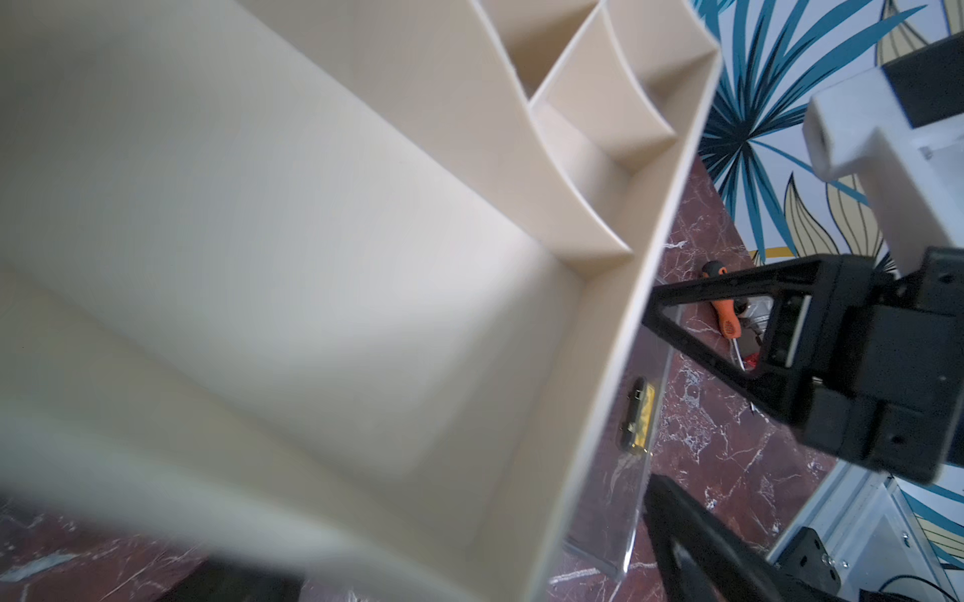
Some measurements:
How far forward until the jaws are level with the beige organizer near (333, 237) (metres)? Leave out the unit. -> 0.029
So if I just push forward from here, do I pass within 0.04 m of the beige organizer? (Y/N) -> N
